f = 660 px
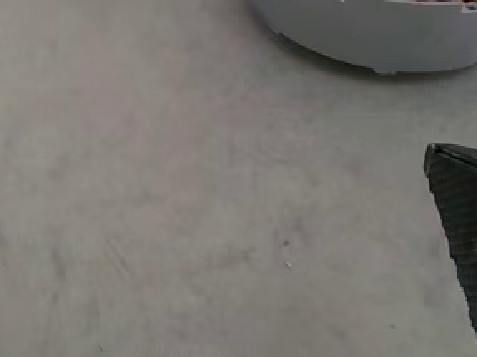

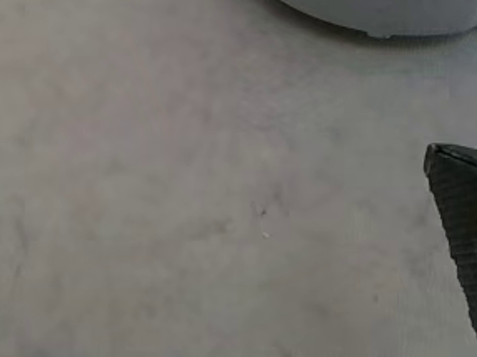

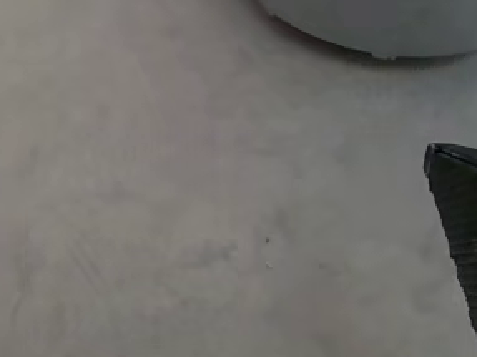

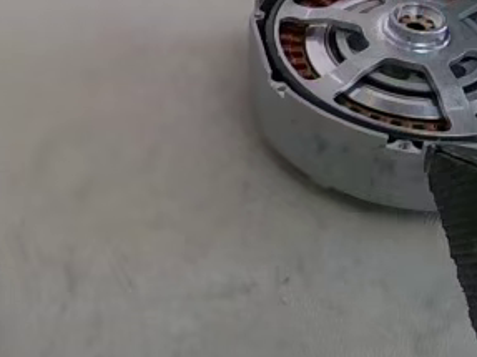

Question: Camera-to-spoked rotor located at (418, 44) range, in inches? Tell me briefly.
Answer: Looks like 7.9 in.

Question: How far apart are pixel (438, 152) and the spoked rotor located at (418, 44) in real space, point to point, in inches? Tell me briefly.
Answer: Just about 4.1 in.

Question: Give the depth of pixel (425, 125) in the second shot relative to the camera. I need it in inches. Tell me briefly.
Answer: Depth: 5.7 in.

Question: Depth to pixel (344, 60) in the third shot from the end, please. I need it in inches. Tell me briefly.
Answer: 6.1 in.

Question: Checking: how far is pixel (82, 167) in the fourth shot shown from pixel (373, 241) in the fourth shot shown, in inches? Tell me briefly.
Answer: Estimated: 3.4 in.

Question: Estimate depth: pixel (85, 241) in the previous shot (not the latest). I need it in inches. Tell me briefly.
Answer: The depth is 4.9 in.

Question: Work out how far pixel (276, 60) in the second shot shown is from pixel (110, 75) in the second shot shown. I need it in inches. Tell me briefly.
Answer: Approximately 1.5 in.

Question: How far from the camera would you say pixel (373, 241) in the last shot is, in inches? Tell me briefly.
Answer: Depth: 7.4 in.

